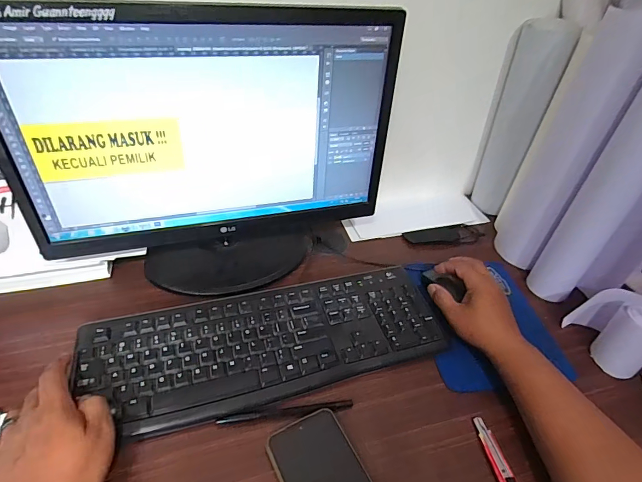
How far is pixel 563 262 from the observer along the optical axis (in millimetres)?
578

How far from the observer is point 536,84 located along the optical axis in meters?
0.60

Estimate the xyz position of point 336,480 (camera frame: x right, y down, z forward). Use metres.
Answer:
(0.015, 0.228, 0.371)

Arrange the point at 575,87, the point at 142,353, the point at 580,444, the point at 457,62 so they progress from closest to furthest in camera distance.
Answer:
1. the point at 580,444
2. the point at 142,353
3. the point at 575,87
4. the point at 457,62

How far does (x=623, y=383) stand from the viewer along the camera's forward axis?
491 millimetres

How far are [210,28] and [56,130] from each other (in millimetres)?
190

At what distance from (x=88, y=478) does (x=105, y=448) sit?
0.03m

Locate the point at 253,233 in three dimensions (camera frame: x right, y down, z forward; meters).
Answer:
(-0.108, -0.013, 0.626)

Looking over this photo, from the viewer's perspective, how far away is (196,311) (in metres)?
0.50

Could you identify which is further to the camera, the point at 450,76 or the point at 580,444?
the point at 450,76

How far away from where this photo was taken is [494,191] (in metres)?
0.73

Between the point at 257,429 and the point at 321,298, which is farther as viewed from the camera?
the point at 321,298

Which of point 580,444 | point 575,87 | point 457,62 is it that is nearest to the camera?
point 580,444

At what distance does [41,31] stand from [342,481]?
19.60 inches

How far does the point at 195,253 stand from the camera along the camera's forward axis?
1.962 feet

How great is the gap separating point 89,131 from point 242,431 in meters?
0.35

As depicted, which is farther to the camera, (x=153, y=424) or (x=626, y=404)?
(x=626, y=404)

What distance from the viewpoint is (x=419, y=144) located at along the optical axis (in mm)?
691

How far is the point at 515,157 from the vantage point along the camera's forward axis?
2.211 ft

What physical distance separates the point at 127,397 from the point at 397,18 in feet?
1.66

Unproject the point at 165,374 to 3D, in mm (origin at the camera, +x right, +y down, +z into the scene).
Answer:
(-173, 149, 433)

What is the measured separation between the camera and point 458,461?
1.307 feet

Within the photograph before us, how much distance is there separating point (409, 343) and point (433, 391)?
0.06m
